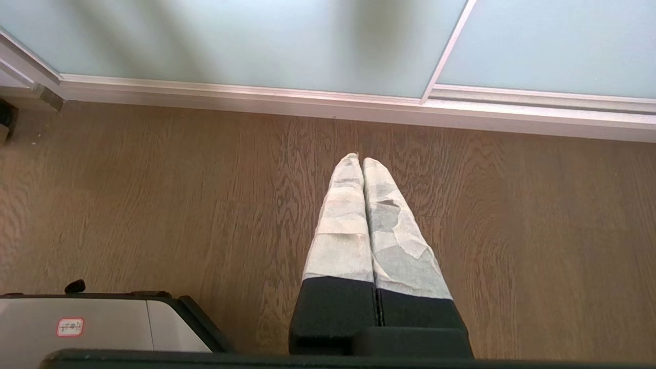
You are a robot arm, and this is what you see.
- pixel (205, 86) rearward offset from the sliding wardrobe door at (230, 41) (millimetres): 148
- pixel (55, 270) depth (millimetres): 670
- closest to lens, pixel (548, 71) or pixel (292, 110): pixel (548, 71)
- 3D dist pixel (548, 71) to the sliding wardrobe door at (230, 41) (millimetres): 570
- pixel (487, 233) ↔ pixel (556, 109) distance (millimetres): 301
